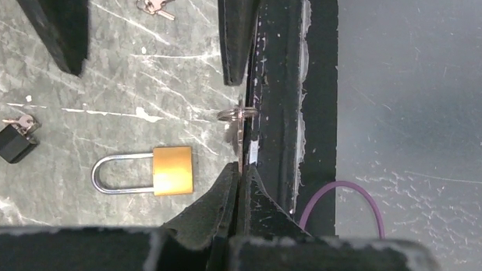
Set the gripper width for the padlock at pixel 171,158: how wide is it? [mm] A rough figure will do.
46 mm
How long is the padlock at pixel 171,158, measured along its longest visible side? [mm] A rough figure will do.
117 mm
